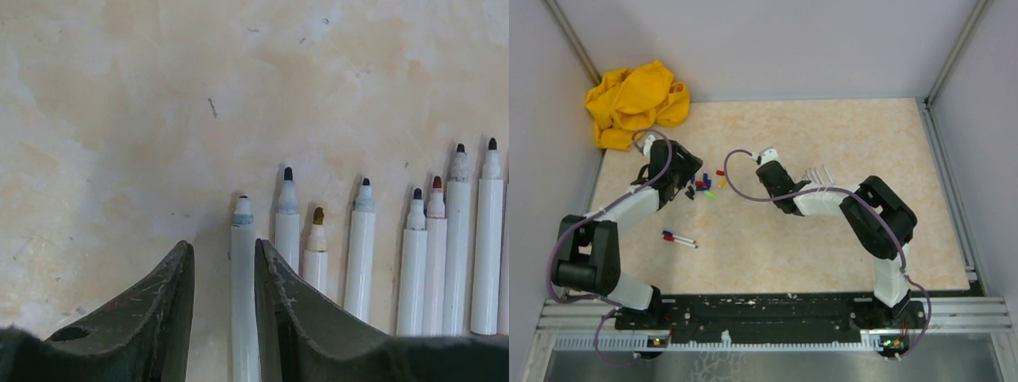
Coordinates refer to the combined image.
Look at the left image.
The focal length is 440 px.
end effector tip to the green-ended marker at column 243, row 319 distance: 3.2 centimeters
